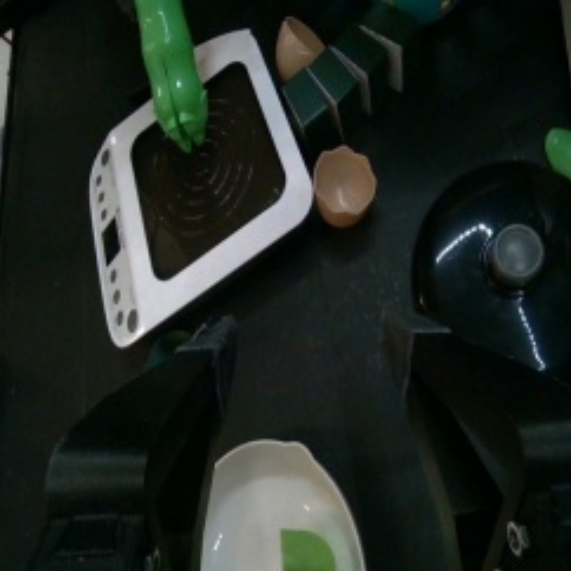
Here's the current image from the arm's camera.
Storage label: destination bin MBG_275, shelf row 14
Figure out whether the black bench near (345, 314) or point (168, 159) is nearer the camera.

Of the black bench near (345, 314) and point (168, 159), the one nearer the lens is the black bench near (345, 314).

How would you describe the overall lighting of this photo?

Dim, with some bright reflections

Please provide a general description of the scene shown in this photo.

A black surface holds a white-framed appliance with a dark square panel and circular markings, with a glossy green object extending over it. Nearby are brown eggshell-shaped pieces, dark green blocks and a round black lid with a knob. Two black gripper jaws are visible in the lower part of the view, with a white bowl containing a green piece between them.

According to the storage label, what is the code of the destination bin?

The destination bin code is MBG_275.

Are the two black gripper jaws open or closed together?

The gripper jaws are open.

Tell me if the small brown cup near (345, 185) is beyond 10 centimeters from the camera. True or false?

True

